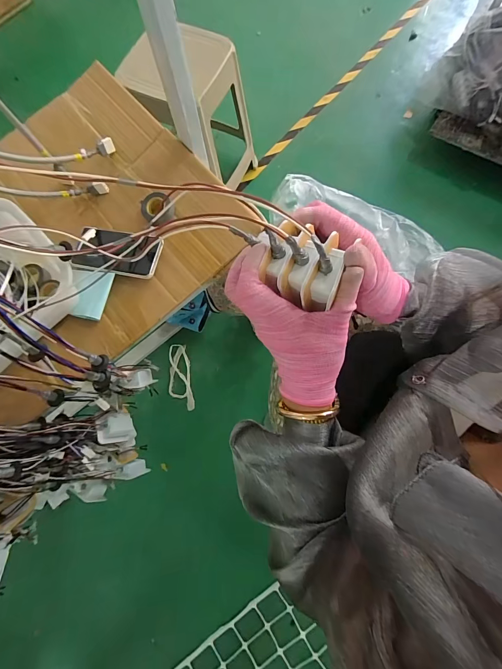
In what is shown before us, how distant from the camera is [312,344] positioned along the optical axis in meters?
0.263

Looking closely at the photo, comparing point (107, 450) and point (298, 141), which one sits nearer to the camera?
point (107, 450)

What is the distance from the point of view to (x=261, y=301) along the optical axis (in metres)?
0.252

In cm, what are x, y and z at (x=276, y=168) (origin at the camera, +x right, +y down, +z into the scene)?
(10.5, -68.9, 129.5)

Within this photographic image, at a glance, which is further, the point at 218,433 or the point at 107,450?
the point at 218,433

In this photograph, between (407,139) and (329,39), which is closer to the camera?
(407,139)

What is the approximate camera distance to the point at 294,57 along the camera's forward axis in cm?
155.3

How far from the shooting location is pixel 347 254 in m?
0.235

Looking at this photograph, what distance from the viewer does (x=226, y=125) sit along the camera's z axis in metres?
1.194

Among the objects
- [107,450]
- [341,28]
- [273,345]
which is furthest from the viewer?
[341,28]

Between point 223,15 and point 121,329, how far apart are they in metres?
1.801

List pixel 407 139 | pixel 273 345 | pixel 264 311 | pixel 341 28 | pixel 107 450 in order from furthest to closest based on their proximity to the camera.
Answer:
pixel 341 28 > pixel 407 139 > pixel 107 450 > pixel 273 345 > pixel 264 311

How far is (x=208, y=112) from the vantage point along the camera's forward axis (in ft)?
2.980

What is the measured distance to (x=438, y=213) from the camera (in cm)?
127.4

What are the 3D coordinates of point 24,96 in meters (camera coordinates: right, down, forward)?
(-1.115, -1.171, 1.530)

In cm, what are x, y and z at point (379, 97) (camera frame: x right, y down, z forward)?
(56.1, -103.9, 136.4)

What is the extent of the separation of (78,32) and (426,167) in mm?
1900

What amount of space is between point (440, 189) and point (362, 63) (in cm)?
68.6

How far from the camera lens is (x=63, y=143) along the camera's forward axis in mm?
628

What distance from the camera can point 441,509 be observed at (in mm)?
142

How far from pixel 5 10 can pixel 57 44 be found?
21.8 cm

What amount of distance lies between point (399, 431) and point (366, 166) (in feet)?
4.501

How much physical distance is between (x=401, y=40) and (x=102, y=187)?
1.657 metres
